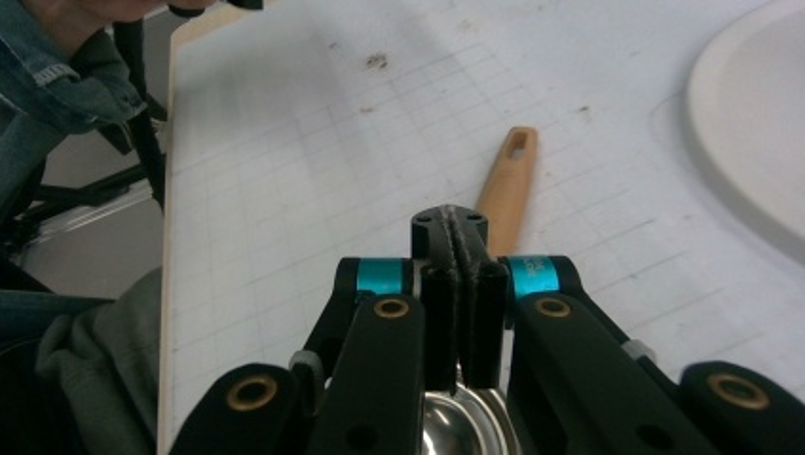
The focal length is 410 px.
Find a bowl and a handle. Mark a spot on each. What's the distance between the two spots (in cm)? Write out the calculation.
Bowl: pixel (468, 429), depth ≈ 14.7 cm
Handle: pixel (507, 186), depth ≈ 19.6 cm
Gap across the image ≈ 9.5 cm
Depth gap = 19.6 − 14.7 = 4.9 cm
Distance = √(gap across the image² + depth gap²) = √(9.5² + 4.9²) = 10.7 cm
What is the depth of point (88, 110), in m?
0.28
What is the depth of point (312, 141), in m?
0.28
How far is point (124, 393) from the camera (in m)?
0.28
